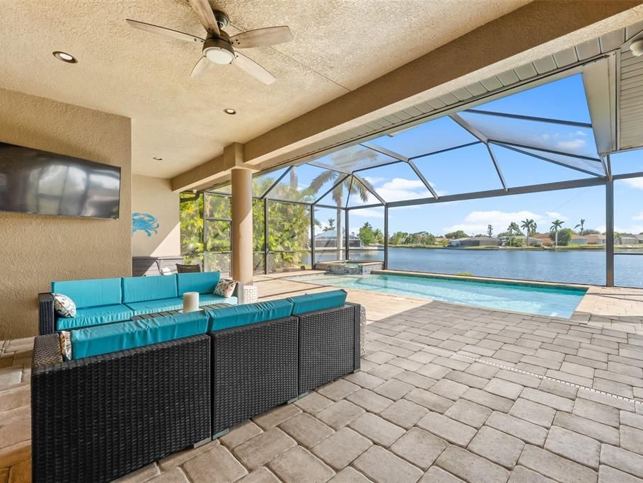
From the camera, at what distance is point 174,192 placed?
891 centimetres

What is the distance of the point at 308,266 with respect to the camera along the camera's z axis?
1120 cm

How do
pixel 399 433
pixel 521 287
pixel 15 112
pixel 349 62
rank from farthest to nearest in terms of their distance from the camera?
pixel 521 287 → pixel 15 112 → pixel 349 62 → pixel 399 433

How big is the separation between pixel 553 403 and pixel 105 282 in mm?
4773

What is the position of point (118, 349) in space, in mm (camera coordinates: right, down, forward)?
(-1052, 561, 1615)

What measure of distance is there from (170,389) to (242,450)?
1.79ft

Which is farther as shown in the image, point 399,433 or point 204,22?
point 204,22

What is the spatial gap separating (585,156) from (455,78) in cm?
510

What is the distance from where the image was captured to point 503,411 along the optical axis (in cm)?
208

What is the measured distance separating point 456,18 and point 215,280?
424 cm

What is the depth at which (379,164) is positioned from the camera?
28.8ft

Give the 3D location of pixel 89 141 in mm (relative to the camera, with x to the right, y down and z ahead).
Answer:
(-3254, -1400, 4387)

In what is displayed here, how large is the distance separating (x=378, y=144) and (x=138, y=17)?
5.56 meters

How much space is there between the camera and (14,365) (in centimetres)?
303

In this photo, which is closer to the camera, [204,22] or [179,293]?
[204,22]

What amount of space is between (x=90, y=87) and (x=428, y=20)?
386cm

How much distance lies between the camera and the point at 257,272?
10083mm

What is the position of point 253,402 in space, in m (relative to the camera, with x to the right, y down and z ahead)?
(-0.45, 1.07, 2.02)

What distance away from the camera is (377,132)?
4656mm

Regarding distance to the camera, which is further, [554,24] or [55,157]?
[55,157]

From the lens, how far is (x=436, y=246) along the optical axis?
11.3 metres

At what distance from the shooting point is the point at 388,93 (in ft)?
10.8

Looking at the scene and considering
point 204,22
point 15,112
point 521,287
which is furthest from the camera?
point 521,287
